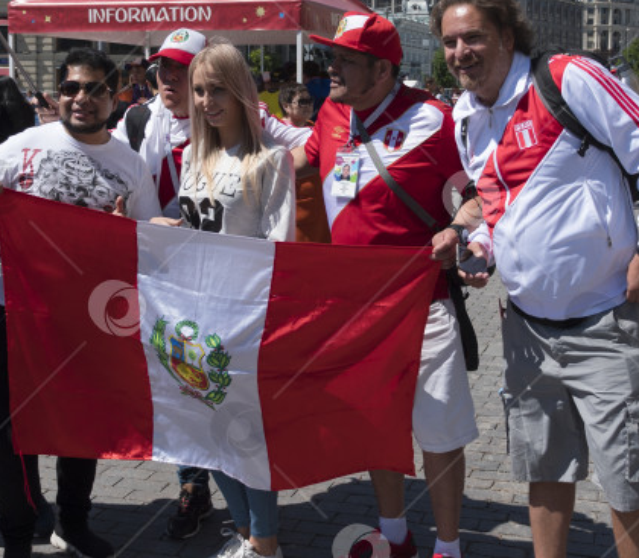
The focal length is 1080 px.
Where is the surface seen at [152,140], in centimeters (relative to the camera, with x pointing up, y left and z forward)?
(57, 69, 442)

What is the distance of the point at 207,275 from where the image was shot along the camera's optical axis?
376 cm

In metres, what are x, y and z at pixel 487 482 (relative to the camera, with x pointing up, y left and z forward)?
(-0.90, -0.74, 4.97)

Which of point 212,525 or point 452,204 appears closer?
point 452,204

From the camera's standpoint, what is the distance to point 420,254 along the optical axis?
3590 mm

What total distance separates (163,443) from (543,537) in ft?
4.37

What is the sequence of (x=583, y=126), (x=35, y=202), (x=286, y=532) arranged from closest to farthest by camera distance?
(x=583, y=126), (x=35, y=202), (x=286, y=532)

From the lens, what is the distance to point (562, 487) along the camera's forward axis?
3.47m

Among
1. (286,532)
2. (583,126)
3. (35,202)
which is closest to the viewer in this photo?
(583,126)

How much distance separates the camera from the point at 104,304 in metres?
3.83

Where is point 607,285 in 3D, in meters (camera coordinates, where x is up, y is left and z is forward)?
(-0.01, -0.82, 3.21)

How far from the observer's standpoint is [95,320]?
151 inches

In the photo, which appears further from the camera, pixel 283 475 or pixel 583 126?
pixel 283 475

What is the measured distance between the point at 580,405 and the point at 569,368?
12 cm

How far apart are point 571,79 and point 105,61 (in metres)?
1.62

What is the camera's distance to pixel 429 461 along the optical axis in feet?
12.3

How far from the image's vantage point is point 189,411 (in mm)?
3865

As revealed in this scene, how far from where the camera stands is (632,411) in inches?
126

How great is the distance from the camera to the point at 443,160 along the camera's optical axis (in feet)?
11.9

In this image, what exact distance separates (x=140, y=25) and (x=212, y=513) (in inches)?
206

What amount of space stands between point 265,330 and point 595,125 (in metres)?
1.30

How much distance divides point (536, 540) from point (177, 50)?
2342mm

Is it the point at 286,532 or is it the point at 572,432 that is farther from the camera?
the point at 286,532
